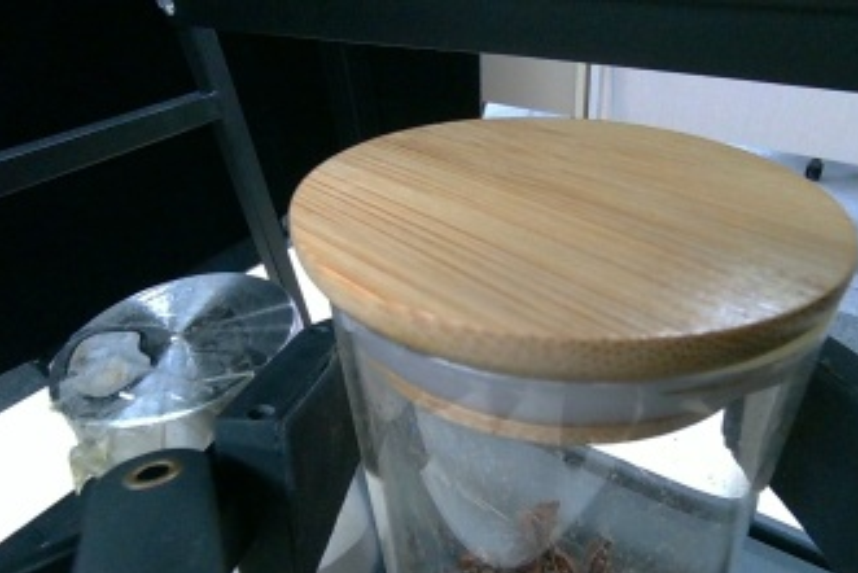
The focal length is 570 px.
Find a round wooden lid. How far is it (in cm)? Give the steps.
Pixel: (566, 250)
Edge pixels: (299, 250), (856, 250)
Span in the image = 856 - 299 = 557 px
True span ≈ 5.2 cm
Distance = focal length × true span / span in the image = 570 × 5.2 / 557 = 5.3 cm
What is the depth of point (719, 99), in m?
1.301
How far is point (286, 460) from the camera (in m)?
0.066
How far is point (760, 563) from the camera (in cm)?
19.2
